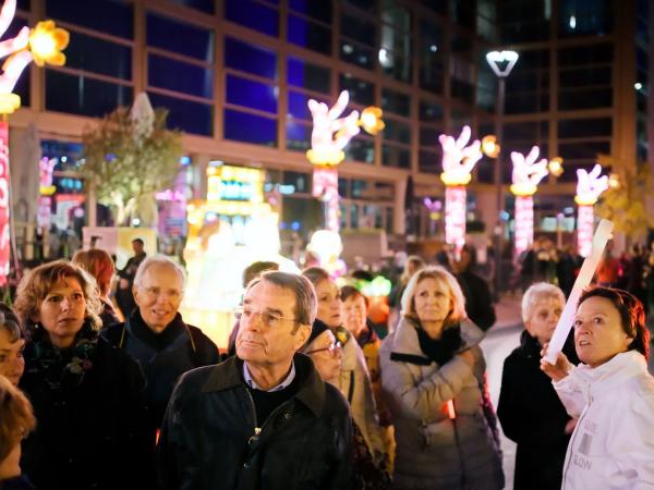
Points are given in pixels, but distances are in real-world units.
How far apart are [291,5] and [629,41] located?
81.7 feet

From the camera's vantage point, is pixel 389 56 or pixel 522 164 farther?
pixel 389 56

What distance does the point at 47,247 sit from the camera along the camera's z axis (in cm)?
1915

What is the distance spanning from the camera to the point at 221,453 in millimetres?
2564

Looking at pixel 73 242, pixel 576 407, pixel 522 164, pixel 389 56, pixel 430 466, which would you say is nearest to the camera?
pixel 576 407

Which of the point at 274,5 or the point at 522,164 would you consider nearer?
the point at 522,164

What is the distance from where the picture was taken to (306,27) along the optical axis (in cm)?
3320

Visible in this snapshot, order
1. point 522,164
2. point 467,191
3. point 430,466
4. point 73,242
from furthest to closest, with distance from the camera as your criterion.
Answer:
point 467,191 > point 522,164 > point 73,242 > point 430,466

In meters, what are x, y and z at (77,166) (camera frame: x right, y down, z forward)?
(-7.58, -2.41, 22.41)

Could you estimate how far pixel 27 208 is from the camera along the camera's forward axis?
15.9 m

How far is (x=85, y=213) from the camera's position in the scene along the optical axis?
23890 millimetres

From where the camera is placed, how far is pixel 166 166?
73.0 ft

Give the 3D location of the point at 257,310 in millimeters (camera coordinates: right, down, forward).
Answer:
(-258, 246, 2725)

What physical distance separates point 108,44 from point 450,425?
76.5 feet

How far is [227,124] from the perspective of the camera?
29.0m

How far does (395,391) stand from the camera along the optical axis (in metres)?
4.10

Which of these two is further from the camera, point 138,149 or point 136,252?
point 138,149

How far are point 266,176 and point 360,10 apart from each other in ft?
36.8

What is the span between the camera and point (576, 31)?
158 feet

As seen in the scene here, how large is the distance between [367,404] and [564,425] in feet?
3.48

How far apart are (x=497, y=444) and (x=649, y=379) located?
1975mm

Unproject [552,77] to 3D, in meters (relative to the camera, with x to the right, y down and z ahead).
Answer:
(15.00, -11.15, 48.12)

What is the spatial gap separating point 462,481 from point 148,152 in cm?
1895
